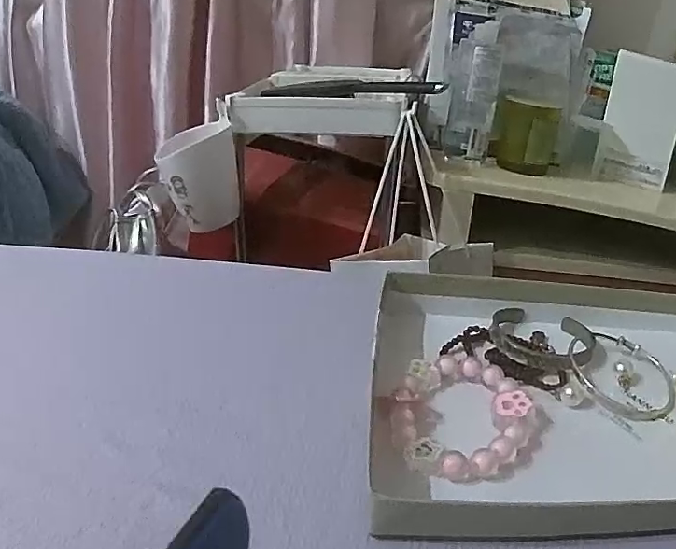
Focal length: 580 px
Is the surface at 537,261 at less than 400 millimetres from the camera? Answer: No.
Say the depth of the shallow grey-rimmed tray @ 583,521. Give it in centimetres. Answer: 19.9 centimetres.
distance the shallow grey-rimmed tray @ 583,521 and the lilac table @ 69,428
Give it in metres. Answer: 0.253 metres.
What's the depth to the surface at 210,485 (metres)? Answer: 0.242 metres.
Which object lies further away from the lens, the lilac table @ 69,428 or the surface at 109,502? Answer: The lilac table @ 69,428.
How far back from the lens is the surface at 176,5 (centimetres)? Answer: 89.9 centimetres.
